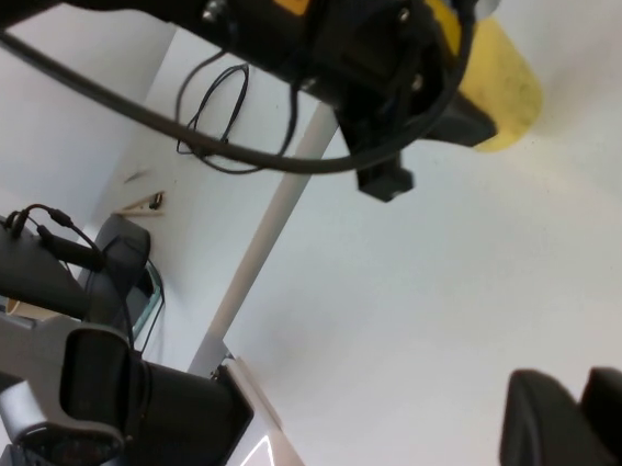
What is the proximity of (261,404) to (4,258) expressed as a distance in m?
0.43

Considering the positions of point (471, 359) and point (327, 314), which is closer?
point (471, 359)

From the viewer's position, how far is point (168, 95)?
1.09m

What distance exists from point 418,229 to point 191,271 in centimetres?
37.8

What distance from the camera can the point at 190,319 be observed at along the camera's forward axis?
75.5 cm

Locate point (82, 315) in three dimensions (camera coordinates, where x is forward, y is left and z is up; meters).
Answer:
(0.831, 0.285, -0.103)

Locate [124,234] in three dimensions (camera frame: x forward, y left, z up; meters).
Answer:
(0.995, 0.279, -0.002)

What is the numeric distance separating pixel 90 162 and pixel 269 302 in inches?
35.09

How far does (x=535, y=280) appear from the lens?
0.40m

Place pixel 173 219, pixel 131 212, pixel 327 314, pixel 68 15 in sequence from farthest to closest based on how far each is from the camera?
pixel 68 15, pixel 131 212, pixel 173 219, pixel 327 314

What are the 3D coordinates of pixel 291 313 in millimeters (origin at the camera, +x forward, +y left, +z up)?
(590, 18, -71)

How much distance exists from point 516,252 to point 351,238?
6.62 inches

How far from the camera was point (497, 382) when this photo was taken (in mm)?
395

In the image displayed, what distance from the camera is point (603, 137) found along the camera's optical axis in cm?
40.0

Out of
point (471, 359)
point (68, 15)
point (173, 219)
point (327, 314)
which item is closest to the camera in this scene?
point (471, 359)

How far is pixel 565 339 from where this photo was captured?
372 mm

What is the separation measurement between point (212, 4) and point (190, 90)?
0.76 m

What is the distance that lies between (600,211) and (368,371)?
7.70 inches

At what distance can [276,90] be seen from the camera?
0.78 metres

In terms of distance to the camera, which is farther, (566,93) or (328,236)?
(328,236)

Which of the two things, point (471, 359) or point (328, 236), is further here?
point (328, 236)

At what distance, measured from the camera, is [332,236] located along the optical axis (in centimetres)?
58.1

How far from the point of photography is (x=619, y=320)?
35.2 cm
